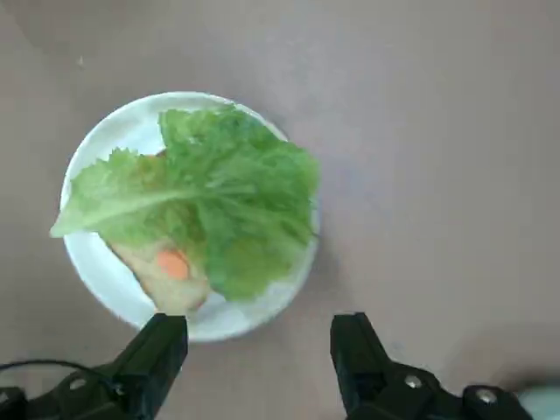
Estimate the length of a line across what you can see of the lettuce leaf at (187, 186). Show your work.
True size ≈ 14.3 cm
Endpoints: (108, 158), (312, 232)
Size in pixels = √((312 - 108)² + (232 - 158)²) = 217 px
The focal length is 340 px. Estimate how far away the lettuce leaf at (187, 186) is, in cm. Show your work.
Depth = focal length × true size / size in pixels = 340 × 14.3 / 217 = 22.4 cm
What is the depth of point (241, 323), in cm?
26.5
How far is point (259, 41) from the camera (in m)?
0.238
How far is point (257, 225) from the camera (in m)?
0.218
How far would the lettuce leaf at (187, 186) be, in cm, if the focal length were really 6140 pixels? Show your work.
Depth = focal length × true size / size in pixels = 6140 × 14.3 / 217 = 404.6 cm
